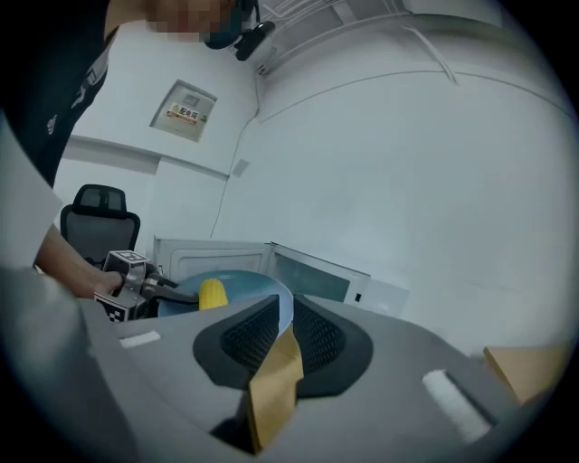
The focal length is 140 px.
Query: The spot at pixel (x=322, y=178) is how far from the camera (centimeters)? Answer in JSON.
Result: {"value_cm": 73.8}
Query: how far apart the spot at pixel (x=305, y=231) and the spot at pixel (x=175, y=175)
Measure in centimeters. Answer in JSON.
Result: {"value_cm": 125.2}
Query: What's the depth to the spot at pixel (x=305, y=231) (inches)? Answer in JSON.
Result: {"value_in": 30.0}
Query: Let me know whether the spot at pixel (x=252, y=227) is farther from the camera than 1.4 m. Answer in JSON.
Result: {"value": false}
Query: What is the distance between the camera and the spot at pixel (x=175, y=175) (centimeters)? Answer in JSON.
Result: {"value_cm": 100.0}
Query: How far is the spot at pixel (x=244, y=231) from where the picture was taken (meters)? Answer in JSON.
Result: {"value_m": 1.125}
